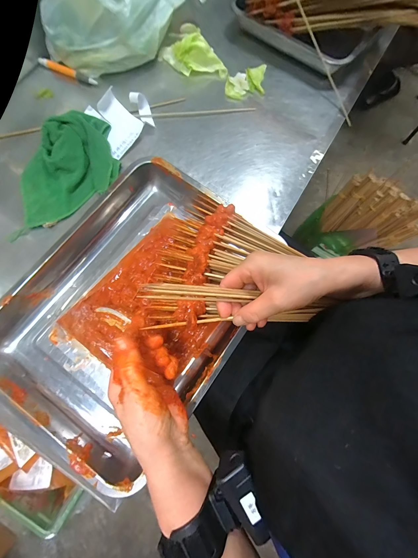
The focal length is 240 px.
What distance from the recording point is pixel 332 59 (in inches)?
18.14

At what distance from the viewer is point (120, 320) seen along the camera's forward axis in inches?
14.25

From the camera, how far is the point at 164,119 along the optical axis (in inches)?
18.63

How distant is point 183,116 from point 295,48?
281mm

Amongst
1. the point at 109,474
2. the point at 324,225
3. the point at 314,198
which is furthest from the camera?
the point at 314,198

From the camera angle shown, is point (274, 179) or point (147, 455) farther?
point (274, 179)

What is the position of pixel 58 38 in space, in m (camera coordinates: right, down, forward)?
(-0.276, -0.441, 0.439)

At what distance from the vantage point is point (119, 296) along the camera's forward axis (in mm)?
353

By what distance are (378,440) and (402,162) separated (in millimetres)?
1526

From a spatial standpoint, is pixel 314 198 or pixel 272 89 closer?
pixel 272 89

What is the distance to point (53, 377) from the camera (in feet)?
1.108

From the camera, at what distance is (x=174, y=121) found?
0.473m

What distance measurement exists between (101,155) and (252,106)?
12.41 inches

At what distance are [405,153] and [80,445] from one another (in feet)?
5.566

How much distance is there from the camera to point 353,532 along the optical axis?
0.409ft

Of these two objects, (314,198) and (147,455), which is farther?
(314,198)

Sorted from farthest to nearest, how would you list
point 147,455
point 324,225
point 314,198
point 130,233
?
point 314,198 → point 324,225 → point 130,233 → point 147,455

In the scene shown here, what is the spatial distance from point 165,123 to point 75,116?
157 millimetres

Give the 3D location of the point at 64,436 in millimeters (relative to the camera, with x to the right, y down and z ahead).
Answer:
(-177, 192, 293)

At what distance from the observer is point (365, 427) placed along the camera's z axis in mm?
149

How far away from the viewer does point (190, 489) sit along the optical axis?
0.210 m

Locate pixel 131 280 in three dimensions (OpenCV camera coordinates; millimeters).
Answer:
(-117, 3, 360)

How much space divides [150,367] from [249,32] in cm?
71.7
